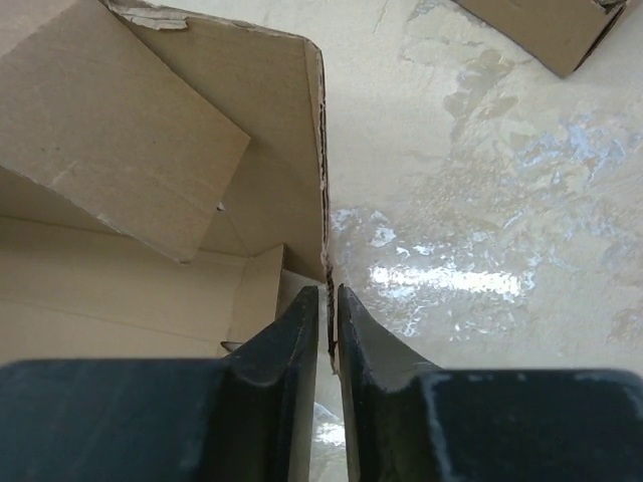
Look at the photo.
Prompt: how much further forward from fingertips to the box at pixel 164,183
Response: 0.4 inches

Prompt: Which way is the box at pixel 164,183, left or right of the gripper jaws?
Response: Left

